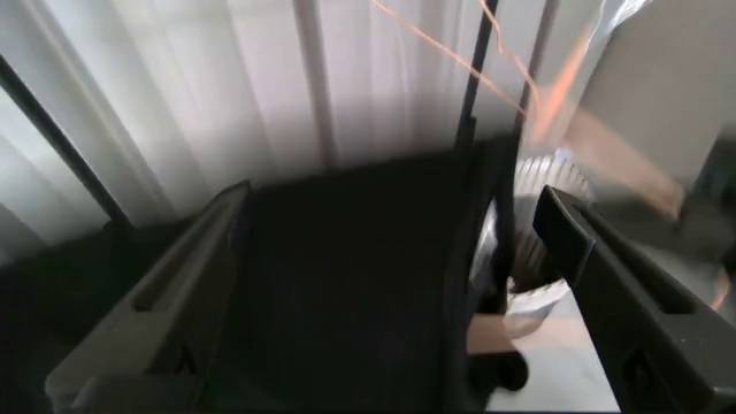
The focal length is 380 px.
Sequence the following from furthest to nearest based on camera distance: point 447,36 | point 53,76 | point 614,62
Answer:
point 614,62
point 447,36
point 53,76

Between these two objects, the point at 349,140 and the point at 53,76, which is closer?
the point at 53,76

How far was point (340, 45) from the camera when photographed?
2.985 ft

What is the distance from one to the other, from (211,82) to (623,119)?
153.3 centimetres

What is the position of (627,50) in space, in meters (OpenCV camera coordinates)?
(0.977, -0.594, 1.391)

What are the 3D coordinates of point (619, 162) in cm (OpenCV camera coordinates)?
(106.7, -19.4, 156.9)

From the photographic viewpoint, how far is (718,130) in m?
1.211

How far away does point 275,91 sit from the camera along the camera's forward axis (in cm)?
92.9

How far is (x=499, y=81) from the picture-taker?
3.804 feet

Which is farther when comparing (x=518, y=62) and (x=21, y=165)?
(x=518, y=62)

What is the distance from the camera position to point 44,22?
683 mm

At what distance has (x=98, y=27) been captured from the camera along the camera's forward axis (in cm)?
70.5

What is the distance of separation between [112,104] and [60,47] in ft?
0.429

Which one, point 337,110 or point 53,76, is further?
point 337,110

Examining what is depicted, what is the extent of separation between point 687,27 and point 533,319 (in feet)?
3.528

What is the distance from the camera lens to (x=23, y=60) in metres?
0.715

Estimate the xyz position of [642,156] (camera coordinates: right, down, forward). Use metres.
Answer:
(1.095, -0.205, 1.475)

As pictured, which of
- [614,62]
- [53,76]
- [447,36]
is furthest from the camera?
[614,62]

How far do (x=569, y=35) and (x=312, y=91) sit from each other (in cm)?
83.5

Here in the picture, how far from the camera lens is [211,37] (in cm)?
78.4

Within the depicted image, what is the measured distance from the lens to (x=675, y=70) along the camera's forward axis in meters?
1.277

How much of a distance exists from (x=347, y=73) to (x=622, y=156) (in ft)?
4.152

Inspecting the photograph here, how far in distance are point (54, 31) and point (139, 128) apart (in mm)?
235
